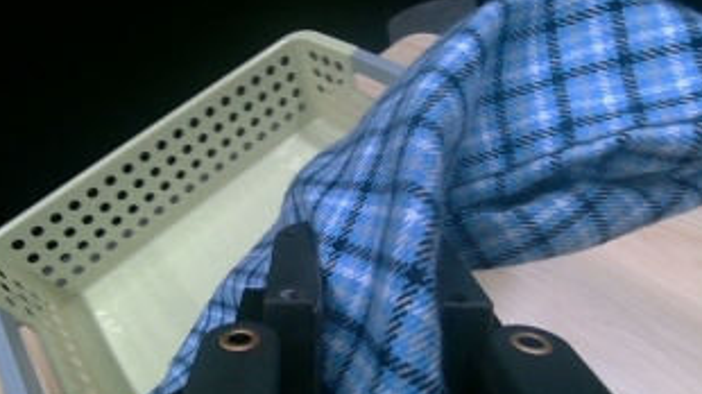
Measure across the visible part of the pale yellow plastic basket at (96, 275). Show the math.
Actual span ≈ 30.5 cm
Edges: (5, 392), (285, 36)
Span in pixels = √((285 − 5)² + (392 − 36)²) = 453 px
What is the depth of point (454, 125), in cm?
8.6
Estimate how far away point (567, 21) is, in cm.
9.0
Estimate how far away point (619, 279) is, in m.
0.289
